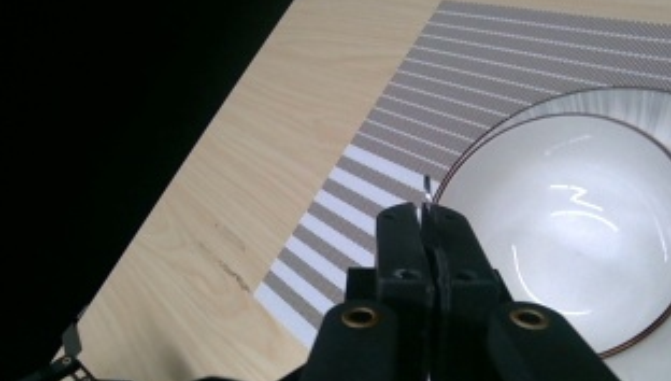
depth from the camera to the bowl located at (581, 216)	23.5 cm
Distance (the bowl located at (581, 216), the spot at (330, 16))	35.4 cm
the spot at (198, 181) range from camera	50.8 cm
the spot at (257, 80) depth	52.5 cm
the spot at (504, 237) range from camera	24.4 cm
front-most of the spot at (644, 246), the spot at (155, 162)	The spot at (644, 246)
